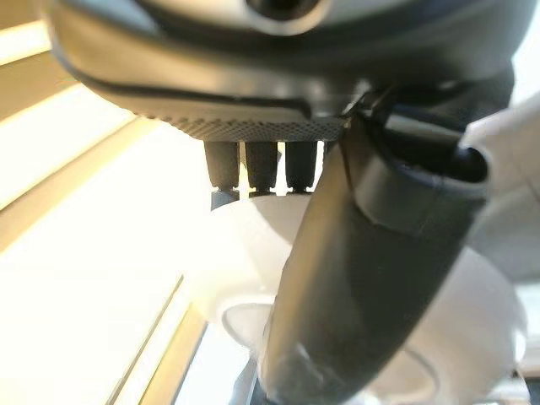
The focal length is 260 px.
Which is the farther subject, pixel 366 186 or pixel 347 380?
pixel 347 380

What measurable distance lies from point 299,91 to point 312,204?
0.092 ft

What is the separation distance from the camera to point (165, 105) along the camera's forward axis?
0.061m

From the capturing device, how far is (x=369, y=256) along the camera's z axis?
0.199 feet

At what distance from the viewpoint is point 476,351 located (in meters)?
0.140

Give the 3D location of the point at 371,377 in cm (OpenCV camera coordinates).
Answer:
(2.9, 5.3, 8.4)

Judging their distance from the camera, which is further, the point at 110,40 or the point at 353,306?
the point at 353,306

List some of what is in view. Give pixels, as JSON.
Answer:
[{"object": "white plate", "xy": [240, 254]}]

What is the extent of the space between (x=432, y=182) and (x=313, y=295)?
42mm

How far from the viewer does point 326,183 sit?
6.4 centimetres

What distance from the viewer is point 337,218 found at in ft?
0.198

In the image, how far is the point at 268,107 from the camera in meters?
0.062

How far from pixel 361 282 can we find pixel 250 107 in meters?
0.051

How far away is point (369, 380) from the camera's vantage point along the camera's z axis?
86 mm

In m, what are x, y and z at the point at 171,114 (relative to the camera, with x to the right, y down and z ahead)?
(-0.028, -0.025, 0.065)

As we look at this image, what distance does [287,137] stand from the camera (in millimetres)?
81

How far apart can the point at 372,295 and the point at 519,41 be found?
5.8 centimetres
